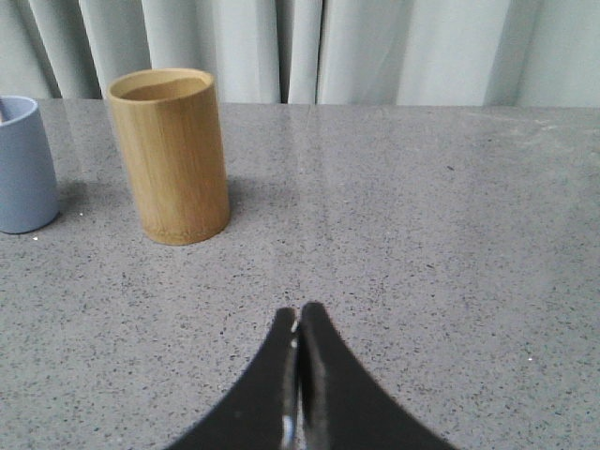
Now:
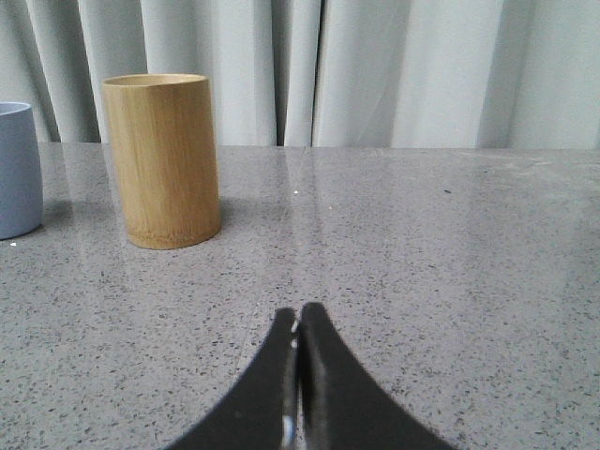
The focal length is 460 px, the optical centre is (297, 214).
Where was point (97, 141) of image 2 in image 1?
[99, 97]
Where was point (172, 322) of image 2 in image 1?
[193, 334]
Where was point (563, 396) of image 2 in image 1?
[536, 414]
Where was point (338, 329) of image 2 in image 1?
[342, 341]
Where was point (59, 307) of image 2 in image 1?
[89, 315]
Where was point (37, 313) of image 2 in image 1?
[70, 323]
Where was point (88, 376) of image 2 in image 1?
[124, 393]
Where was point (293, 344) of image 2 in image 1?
on the gripper
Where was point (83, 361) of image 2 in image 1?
[119, 377]
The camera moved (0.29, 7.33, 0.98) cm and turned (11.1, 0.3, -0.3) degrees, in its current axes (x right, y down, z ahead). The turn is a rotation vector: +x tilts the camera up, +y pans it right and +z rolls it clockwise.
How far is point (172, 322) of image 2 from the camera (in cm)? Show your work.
Match in image 1: (193, 334)
Lens distortion: small
Without the rotation = (193, 334) rotated by (-11.1, -0.3, 0.3) degrees = (182, 435)
Shift in y = 435 - 322 = 113 px
Pixels from centre = 435 - 214 = 221 px
Depth = (focal length · move down - pixels from centre · move ahead) / shift = (460 · 7.33 - 221 · 0.98) / 113 = (3371.8 - 216.58) / 113 = 3155.22 / 113 = 27.9 cm
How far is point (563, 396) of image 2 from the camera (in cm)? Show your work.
Match in image 1: (536, 414)
Lens distortion: small
Without the rotation = (536, 414) rotated by (-11.1, -0.3, 0.3) degrees = (559, 532)
Shift in y = 532 - 396 = 136 px
Pixels from centre = 532 - 214 = 318 px
Depth = (focal length · move down - pixels from centre · move ahead) / shift = (460 · 7.33 - 318 · 0.98) / 136 = (3371.8 - 311.64) / 136 = 3060.16 / 136 = 22.5 cm
